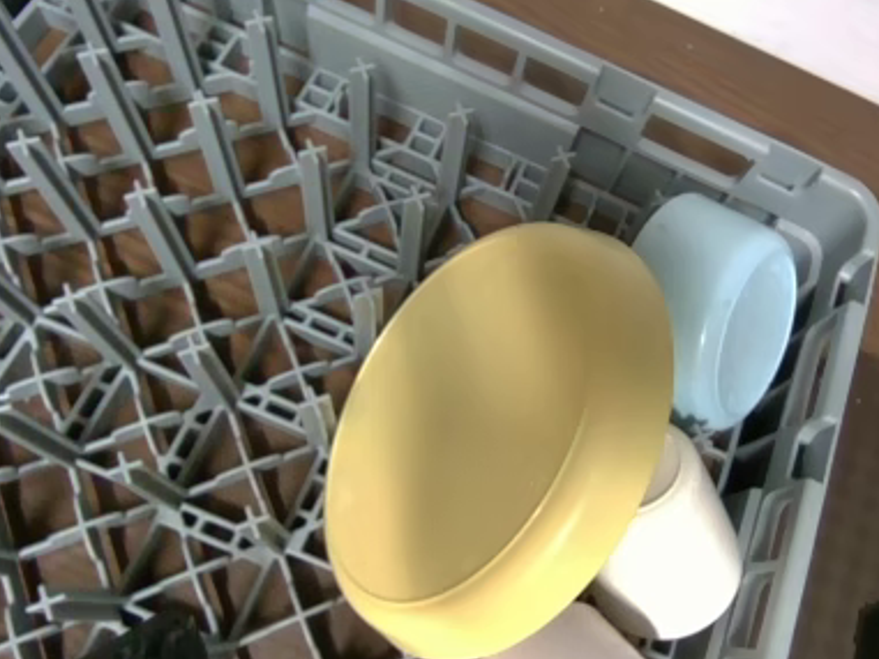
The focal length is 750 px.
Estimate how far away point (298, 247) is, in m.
0.409
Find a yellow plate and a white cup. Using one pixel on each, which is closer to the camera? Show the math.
Yellow plate: at (499, 441), depth ≈ 26.2 cm
White cup: at (672, 567), depth ≈ 31.3 cm
Depths: 26.2 < 31.3
Closer: yellow plate
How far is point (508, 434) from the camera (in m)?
0.260
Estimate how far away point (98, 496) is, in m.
0.356
